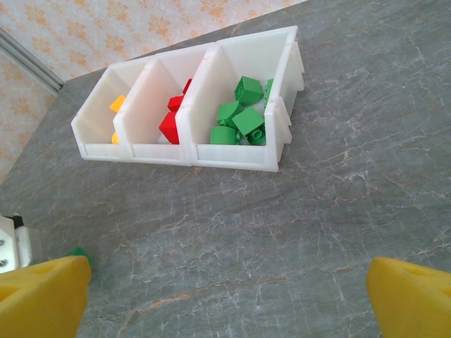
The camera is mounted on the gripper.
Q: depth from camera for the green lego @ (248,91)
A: around 392 millimetres
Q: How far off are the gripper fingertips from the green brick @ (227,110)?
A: around 304 millimetres
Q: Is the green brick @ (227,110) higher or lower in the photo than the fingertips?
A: higher
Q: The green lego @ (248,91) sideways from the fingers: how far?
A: 28 millimetres right
